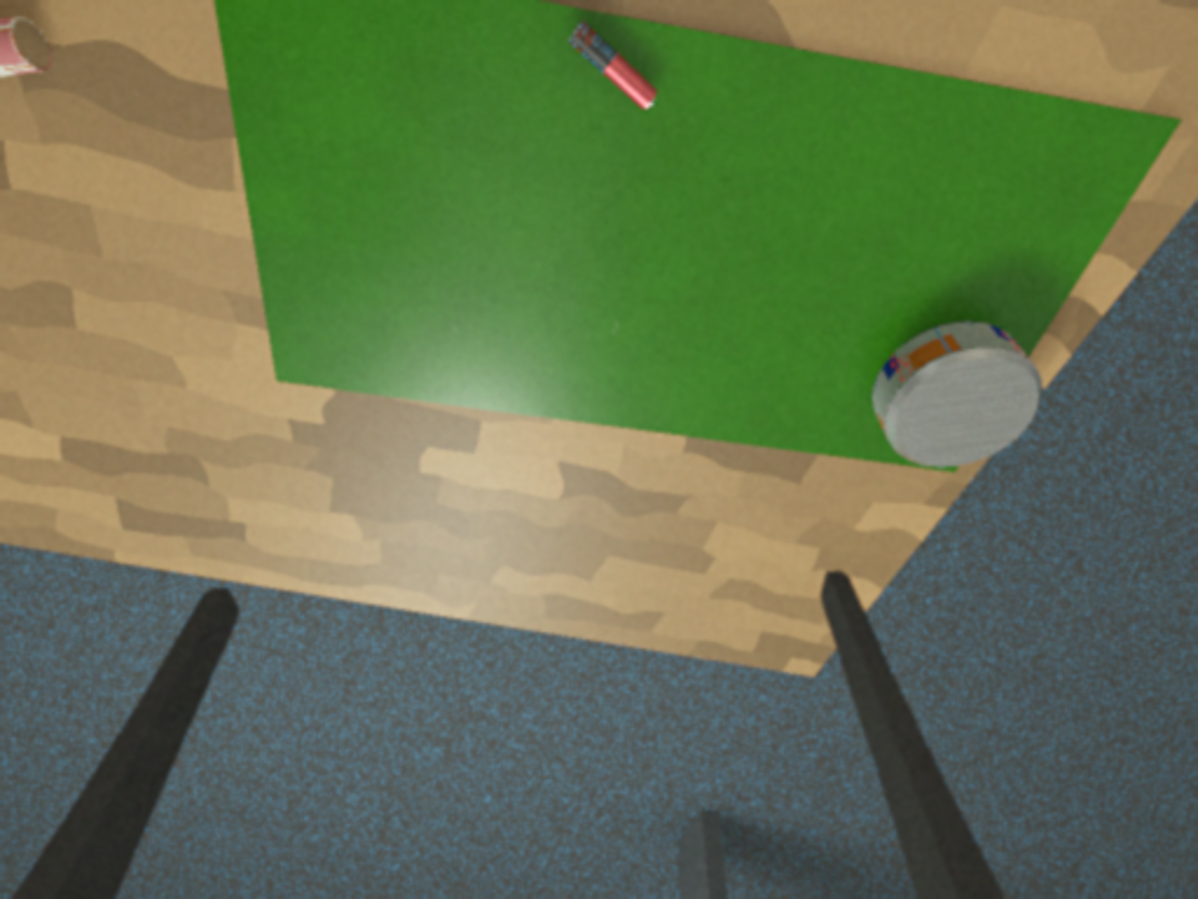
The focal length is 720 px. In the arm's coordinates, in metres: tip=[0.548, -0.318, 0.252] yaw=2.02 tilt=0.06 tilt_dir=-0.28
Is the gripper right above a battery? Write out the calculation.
Battery: at (611, 64)
Going straight down, the gripper lands at: (587, 92)
Gap right in the picture ≈ 0.011 m
Gap up in the picture ≈ 0.014 m
Picture right, in the arm's axes = (cos(yaw), sin(yaw)) = (cos(2.02), sin(2.02)) = (-0.434, 0.901)
Picture up, in the arm's axes = (-sin(yaw), cos(yaw)) = (-0.901, -0.434)
Move = gap right × picture right + gap up × picture up = 0.011 × (-0.434, 0.901) + 0.014 × (-0.901, -0.434) = (-0.017, 0.004) m
Goal = tip + move = (0.548, -0.318) + (-0.017, 0.004) = (0.531, -0.314) m
Distance to move = √((-0.017)² + 0.004²) = 0.017 m
Lined up (within 0.02 m)? 0.017 < 0.02, so yes
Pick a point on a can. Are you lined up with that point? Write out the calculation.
Can: at (955, 394)
Going straight down, the gripper lands at: (587, 92)
Gap right in the picture ≈ 0.202 m
Gap up in the picture ≈ -0.147 m
Picture right, in the arm's axes = (cos(yaw), sin(yaw)) = (cos(2.02), sin(2.02)) = (-0.434, 0.901)
Picture up, in the arm's axes = (-sin(yaw), cos(yaw)) = (-0.901, -0.434)
Move = gap right × picture right + gap up × picture up = 0.202 × (-0.434, 0.901) + (-0.147) × (-0.901, -0.434) = (0.045, 0.246) m
Goal = tip + move = (0.548, -0.318) + (0.045, 0.246) = (0.593, -0.072) m
Distance to move = √(0.045² + 0.246²) = 0.250 m
Lined up (within 0.02 m)? 0.250 ≥ 0.02, so no
